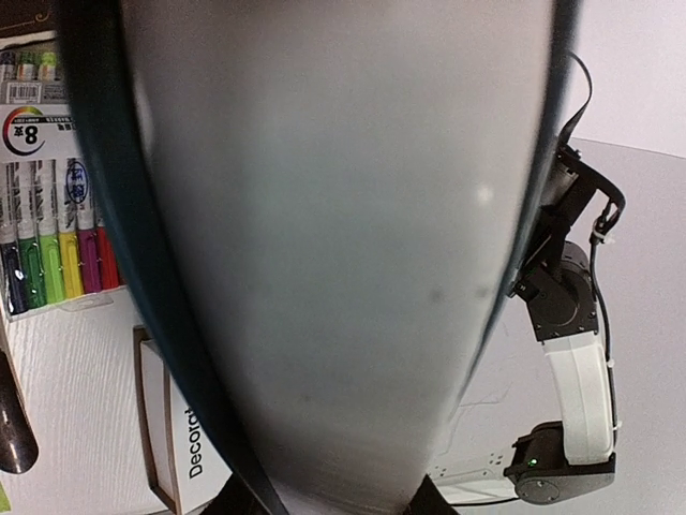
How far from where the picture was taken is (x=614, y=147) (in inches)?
25.76

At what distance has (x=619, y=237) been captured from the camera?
0.61 metres

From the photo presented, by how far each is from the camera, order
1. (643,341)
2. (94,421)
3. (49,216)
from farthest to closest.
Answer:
(643,341) → (94,421) → (49,216)

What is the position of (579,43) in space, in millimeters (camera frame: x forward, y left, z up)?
(453, -417, 352)

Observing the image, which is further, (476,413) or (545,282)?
(476,413)

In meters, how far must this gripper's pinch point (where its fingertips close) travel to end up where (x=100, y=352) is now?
0.19

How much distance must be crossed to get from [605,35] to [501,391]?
69.5 cm

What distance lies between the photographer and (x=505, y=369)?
0.67 meters

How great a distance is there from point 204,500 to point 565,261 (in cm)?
36.0

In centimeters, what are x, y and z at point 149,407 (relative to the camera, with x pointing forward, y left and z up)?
(22.9, 13.6, -11.5)

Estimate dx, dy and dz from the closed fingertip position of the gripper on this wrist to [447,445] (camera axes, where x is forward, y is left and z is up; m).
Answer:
(0.588, -0.244, -0.366)

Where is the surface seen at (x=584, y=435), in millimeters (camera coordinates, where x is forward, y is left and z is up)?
(286, -263, -193)

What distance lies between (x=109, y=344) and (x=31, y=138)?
14.0cm

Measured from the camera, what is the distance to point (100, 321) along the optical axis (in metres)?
0.20

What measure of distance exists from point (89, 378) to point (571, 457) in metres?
0.46

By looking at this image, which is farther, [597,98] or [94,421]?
[597,98]

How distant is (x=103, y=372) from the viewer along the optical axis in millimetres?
205

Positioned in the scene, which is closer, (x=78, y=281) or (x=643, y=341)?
(x=78, y=281)

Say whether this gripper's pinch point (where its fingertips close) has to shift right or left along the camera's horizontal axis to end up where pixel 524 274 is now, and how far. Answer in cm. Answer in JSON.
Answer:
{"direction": "right", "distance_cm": 15.2}

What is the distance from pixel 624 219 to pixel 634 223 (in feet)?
0.08

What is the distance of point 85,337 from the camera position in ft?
0.63

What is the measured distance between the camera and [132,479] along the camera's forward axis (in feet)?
0.75

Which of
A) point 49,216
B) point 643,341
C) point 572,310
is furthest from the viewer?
point 643,341

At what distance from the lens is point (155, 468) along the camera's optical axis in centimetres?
24.2

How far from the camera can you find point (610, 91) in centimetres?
52.0

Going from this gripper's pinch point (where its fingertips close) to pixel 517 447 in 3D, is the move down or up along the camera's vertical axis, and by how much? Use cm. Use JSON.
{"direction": "down", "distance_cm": 19.8}

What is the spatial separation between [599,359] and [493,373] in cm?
45.7
